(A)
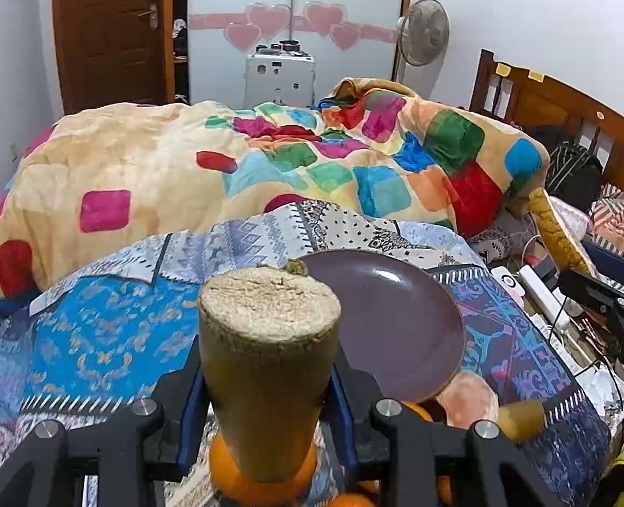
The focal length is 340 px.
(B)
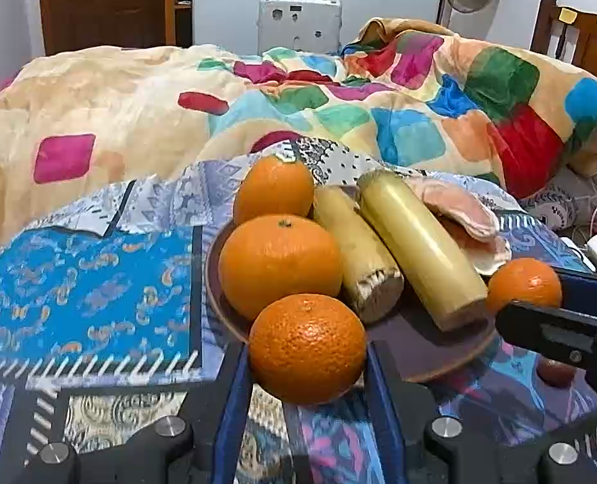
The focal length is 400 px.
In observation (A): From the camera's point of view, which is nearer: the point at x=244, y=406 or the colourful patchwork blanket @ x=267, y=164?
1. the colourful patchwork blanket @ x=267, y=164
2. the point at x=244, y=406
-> 2
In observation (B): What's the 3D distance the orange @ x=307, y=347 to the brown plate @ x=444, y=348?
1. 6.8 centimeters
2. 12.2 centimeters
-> 2
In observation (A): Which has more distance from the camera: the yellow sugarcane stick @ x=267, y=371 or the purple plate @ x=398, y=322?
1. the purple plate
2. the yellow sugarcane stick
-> 1
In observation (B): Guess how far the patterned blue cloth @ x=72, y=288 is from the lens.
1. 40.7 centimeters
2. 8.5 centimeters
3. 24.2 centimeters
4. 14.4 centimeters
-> 3
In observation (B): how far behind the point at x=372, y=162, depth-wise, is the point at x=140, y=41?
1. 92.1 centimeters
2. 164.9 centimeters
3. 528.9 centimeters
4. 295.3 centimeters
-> 2
